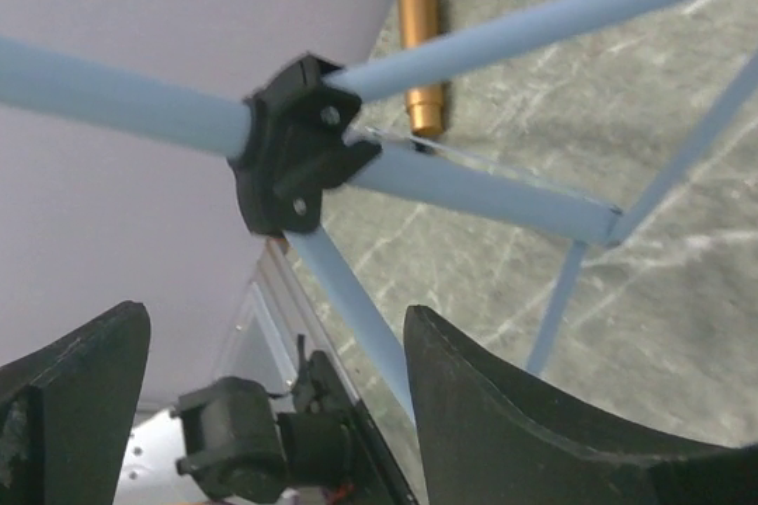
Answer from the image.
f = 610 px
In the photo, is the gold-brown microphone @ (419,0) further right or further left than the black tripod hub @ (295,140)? right
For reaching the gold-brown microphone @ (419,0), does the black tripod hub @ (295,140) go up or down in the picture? up
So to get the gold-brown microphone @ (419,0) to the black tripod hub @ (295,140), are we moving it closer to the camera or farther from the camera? closer
